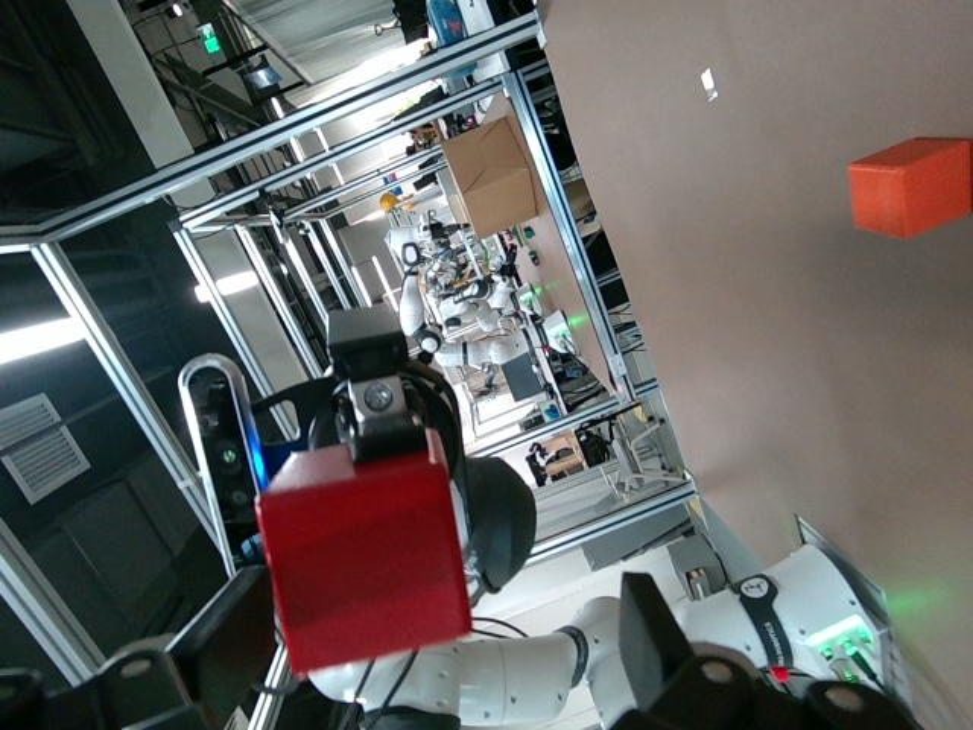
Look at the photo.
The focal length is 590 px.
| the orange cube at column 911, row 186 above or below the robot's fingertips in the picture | above |
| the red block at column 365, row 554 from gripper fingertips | 0.031 m |
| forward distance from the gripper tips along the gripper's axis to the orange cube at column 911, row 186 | 0.226 m |
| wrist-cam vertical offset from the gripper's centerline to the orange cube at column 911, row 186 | 0.151 m up |
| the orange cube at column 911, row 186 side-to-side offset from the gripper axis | 0.283 m to the right |
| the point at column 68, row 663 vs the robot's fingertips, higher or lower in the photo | lower |
